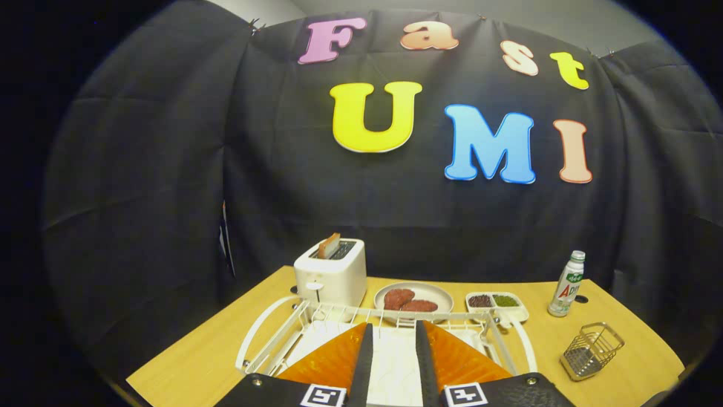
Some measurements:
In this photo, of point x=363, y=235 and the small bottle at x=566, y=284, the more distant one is point x=363, y=235.
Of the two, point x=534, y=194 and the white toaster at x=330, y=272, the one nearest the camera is the white toaster at x=330, y=272.
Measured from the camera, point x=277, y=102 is 85cm away.
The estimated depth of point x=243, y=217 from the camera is 89cm.
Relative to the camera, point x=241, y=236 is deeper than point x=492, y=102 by 15cm.
